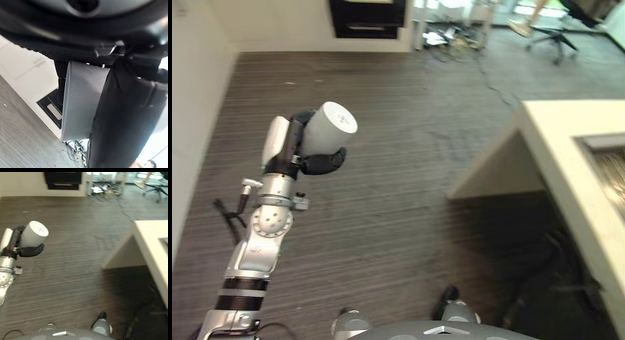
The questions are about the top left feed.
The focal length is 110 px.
**Between pixel column 156, row 34 and pixel column 167, row 124, how far is it (mm)?**
98

**Which is nearest the camera out of pixel column 167, row 124 and pixel column 126, row 71?**
pixel column 126, row 71

**Camera-to-pixel column 116, row 141 range (mm)?**
60

**How far into the scene is pixel column 148, row 137, counting from the camera (mm)?**
55

**please estimate depth for pixel column 71, row 121
In mm, please.**
88

**From the camera, how far is pixel column 156, row 34 (mm)?**
43

